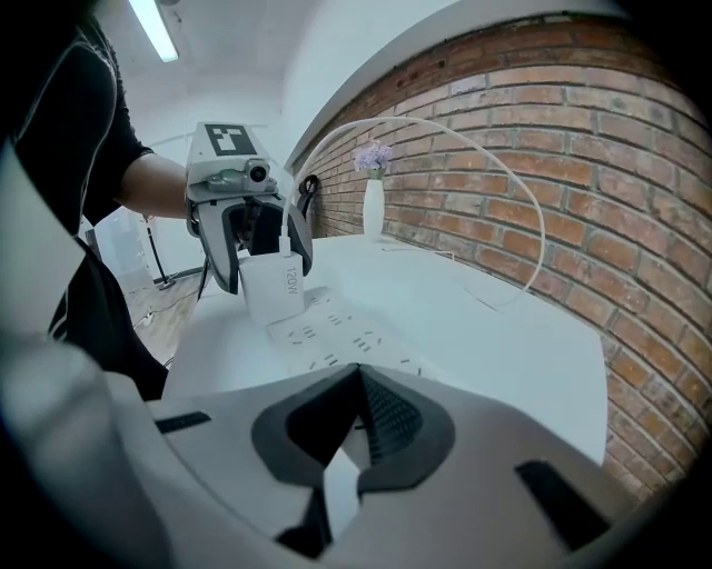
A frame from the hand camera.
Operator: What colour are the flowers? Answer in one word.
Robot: Purple
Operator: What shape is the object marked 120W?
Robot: A box with rounded edges
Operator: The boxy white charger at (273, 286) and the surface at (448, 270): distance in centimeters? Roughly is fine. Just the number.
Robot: 38
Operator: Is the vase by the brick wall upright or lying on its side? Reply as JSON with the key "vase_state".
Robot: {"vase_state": "upright"}
